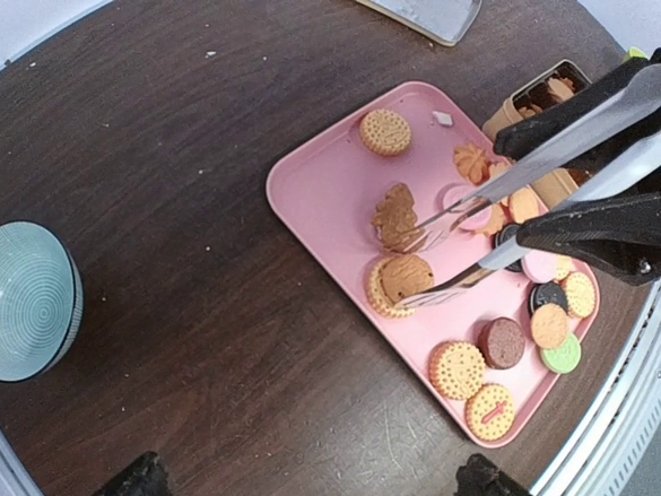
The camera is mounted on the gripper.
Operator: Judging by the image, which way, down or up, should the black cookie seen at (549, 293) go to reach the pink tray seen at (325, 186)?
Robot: up
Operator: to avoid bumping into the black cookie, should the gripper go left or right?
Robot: left
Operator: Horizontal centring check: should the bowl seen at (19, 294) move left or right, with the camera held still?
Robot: right
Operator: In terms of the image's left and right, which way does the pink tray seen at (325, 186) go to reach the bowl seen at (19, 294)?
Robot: left
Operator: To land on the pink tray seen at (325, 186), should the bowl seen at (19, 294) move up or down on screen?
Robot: up
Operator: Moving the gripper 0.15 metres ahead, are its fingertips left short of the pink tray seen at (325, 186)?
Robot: yes
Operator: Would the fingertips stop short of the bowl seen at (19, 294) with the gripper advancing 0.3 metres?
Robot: no
